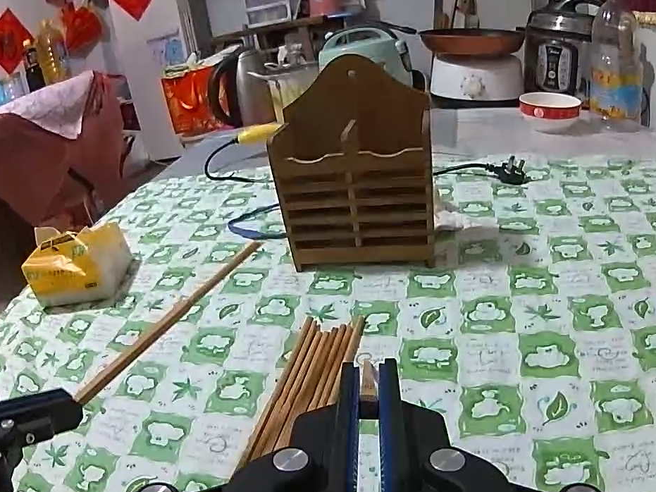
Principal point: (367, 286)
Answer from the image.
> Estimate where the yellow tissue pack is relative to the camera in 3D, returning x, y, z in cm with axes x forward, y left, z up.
[40.6, 34.0, -0.2]
